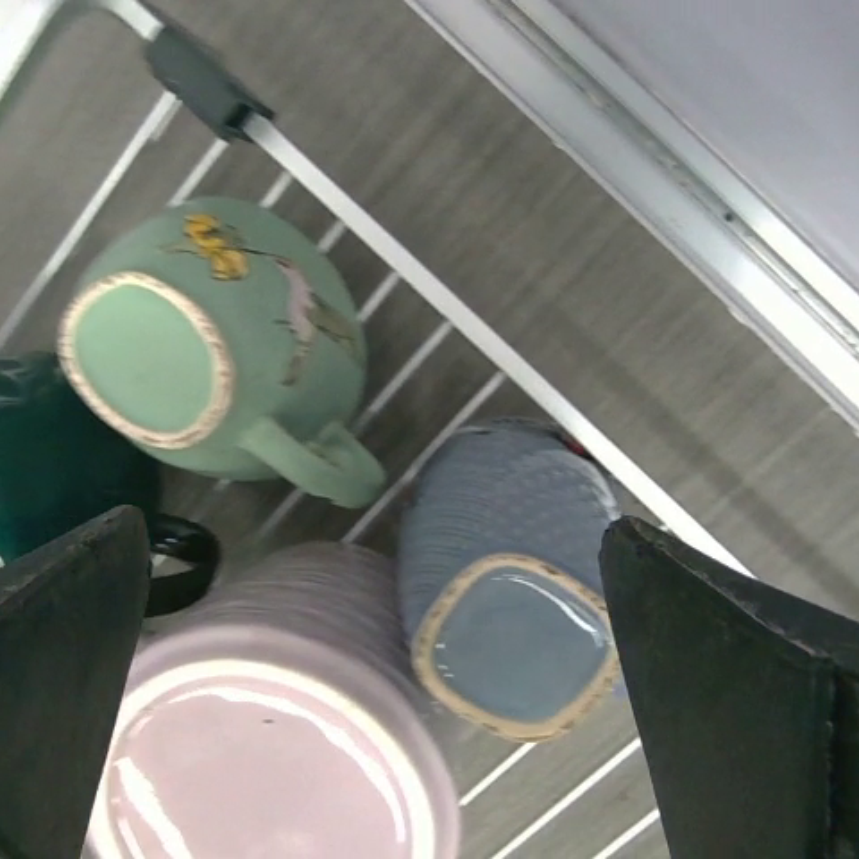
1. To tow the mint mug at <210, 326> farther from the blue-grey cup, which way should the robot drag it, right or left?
Left
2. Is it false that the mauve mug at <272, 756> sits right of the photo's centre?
Yes
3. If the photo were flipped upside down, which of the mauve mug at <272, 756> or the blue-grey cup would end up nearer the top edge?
The mauve mug
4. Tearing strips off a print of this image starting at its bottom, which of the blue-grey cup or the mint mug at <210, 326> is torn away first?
The blue-grey cup
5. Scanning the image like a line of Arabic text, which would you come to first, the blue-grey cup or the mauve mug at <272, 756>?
The blue-grey cup
